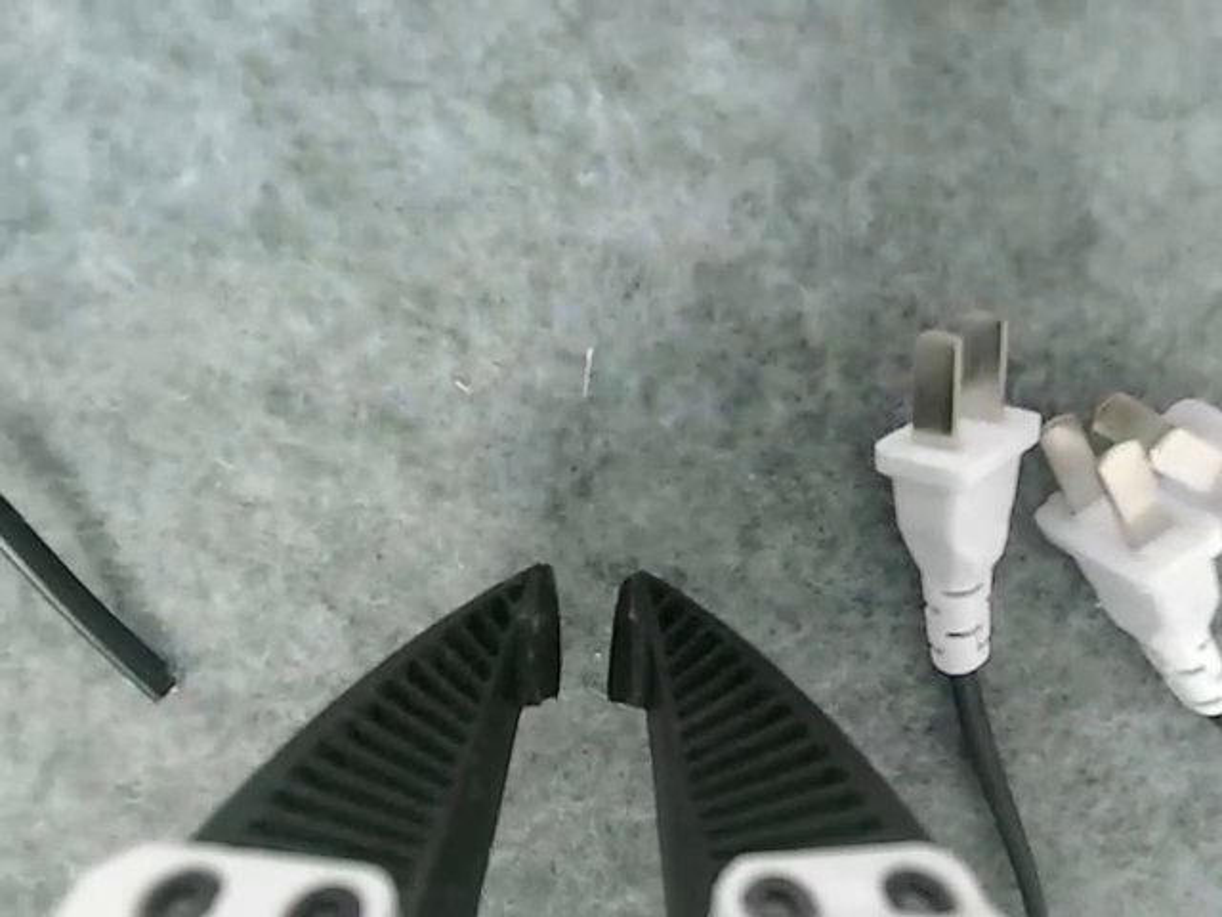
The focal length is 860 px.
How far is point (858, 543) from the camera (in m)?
0.13
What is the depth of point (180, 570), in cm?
12.7
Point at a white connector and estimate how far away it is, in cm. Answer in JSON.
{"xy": [948, 463], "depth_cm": 11.4}
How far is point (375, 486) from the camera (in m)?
0.13
